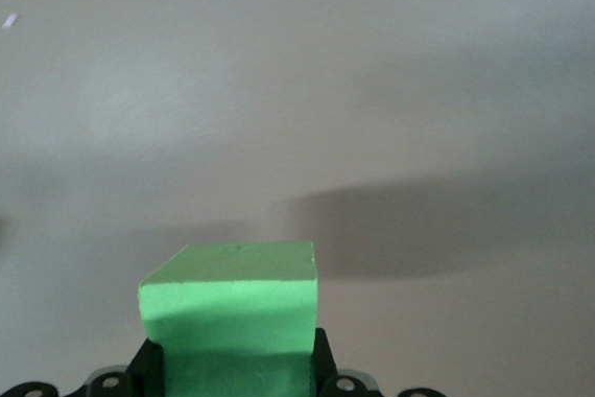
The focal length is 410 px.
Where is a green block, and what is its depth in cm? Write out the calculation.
Position in the image: (230, 309)
Edge pixels: (163, 346), (312, 346)
Size in the image = 312 - 163 = 149 px
Actual size ~ 4.9 cm
Distance = focal length * actual size / size in the image = 410 * 4.9 / 149 = 13.5 cm
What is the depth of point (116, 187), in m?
0.29
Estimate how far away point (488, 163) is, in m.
0.25
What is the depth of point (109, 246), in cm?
30.8
